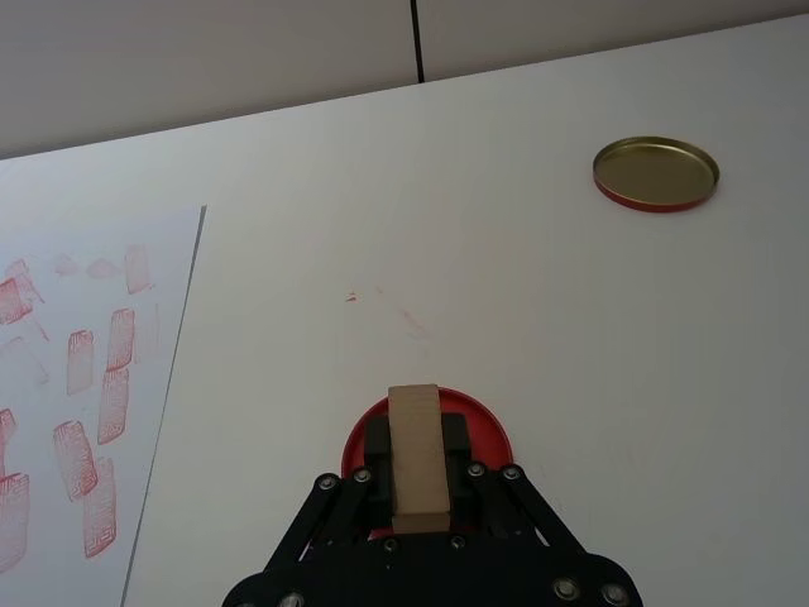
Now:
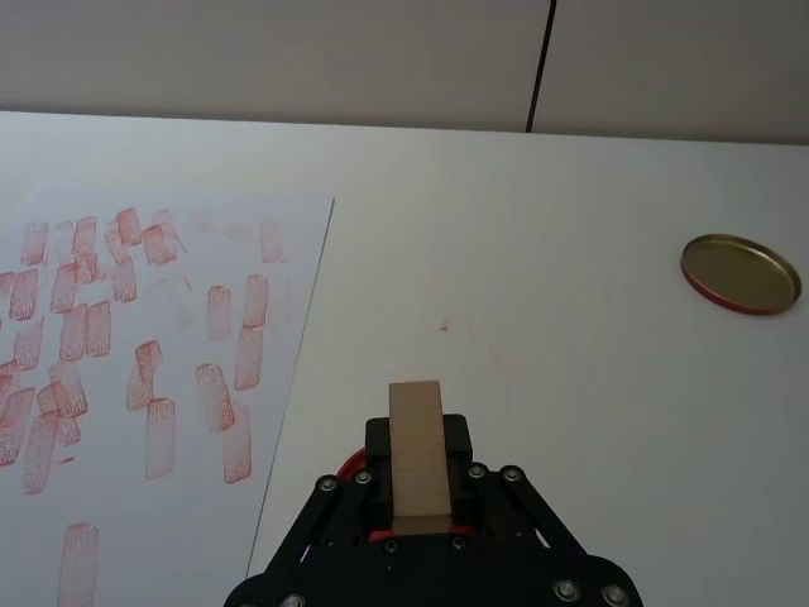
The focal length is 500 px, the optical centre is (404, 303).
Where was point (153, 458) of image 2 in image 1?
[5, 550]
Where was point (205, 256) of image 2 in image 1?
[63, 301]
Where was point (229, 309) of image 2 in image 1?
[92, 353]
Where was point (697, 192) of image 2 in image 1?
[596, 103]
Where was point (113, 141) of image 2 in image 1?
out of view
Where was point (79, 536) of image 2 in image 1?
out of view
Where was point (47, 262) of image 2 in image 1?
out of view
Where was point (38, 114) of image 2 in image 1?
out of view
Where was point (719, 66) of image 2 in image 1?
out of view
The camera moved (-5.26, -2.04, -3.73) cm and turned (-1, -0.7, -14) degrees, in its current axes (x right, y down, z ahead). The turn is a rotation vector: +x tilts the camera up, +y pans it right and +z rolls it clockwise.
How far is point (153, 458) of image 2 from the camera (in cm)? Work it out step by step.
Same point in image 1: (5, 550)
Lens distortion: small
Without the rotation = (5, 550) rotated by (1, 0.7, 14) degrees = (-28, 436)
Disparity in x = -28 − 153 = -181 px
Pixels from centre = -28 − 404 = -432 px
Depth = (focal length × move right − pixels from centre × move ahead) / disparity = (500 × (-5.26) − (-432) × (-3.73)) / (-181) = (-2630 − 1611.36) / (-181) = -4241.36 / (-181) = 23.4 cm
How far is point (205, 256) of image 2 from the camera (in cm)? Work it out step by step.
Same point in image 1: (63, 301)
Lens distortion: small
Without the rotation = (63, 301) rotated by (1, 0.7, 14) degrees = (83, 211)
Disparity in x = 83 − 205 = -122 px
Pixels from centre = 83 − 404 = -321 px
Depth = (focal length × move right − pixels from centre × move ahead) / disparity = (500 × (-5.26) − (-321) × (-3.73)) / (-122) = (-2630 − 1197.33) / (-122) = -3827.33 / (-122) = 31.4 cm
